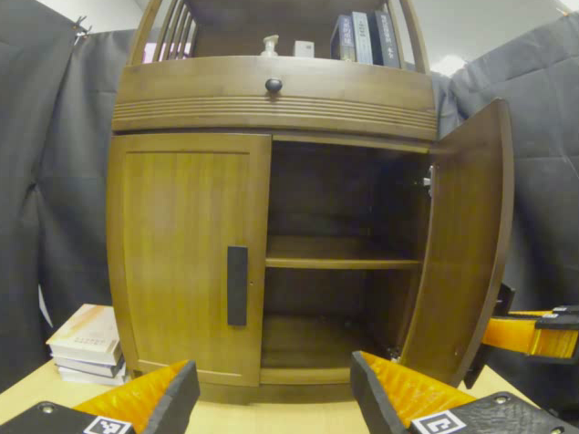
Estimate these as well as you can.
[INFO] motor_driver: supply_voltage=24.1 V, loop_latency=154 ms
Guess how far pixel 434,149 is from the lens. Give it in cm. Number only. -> 43.5
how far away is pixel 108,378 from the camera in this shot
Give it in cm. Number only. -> 49.9
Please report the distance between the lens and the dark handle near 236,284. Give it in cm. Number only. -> 44.0
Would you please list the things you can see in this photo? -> I can see a wooden cabinet, books, small items on the upper shelf, dark curtains, a pale surface, and black and orange gripper parts with printed markers.
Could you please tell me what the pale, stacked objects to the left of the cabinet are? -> They are a stack of books.
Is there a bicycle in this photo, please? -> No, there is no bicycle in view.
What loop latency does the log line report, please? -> 154 ms
